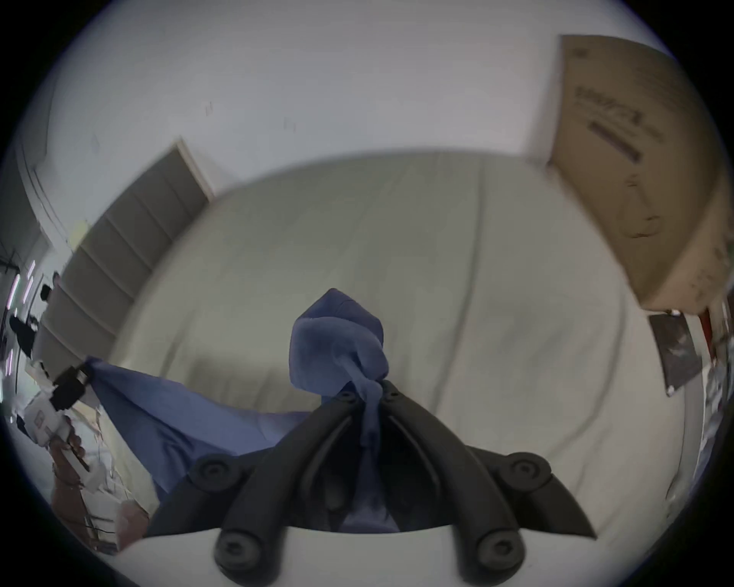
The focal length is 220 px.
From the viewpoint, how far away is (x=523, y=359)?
21.1cm

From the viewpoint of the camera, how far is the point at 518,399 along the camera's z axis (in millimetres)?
186

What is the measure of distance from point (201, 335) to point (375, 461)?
1.306 feet

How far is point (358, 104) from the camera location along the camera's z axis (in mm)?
520

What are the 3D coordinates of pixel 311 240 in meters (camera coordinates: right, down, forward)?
(-0.109, -0.105, 0.409)

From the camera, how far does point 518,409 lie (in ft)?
0.591

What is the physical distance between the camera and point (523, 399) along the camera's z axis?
18.5 cm

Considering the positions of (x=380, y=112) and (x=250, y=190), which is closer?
(x=380, y=112)

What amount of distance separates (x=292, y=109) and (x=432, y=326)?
0.818m

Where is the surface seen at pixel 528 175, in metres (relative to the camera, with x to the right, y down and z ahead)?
(0.462, -0.337, 0.447)

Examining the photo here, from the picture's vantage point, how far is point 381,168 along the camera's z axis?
55.7 cm

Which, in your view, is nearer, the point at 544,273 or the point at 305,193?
the point at 544,273

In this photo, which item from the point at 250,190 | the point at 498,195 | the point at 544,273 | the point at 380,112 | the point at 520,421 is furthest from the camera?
the point at 250,190

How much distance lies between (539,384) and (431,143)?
2.392 feet

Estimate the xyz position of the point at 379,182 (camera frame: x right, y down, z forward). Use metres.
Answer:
(0.033, -0.284, 0.505)

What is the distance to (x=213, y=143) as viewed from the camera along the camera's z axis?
656 millimetres

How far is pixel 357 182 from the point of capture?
20.64 inches

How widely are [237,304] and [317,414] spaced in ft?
1.146

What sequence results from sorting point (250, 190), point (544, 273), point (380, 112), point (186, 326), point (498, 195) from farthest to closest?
point (250, 190) → point (380, 112) → point (498, 195) → point (186, 326) → point (544, 273)

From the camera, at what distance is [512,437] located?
16.4 cm

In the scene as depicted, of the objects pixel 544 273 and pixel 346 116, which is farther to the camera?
pixel 346 116

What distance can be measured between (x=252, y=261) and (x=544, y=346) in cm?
52.9

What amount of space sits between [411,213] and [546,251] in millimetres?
266
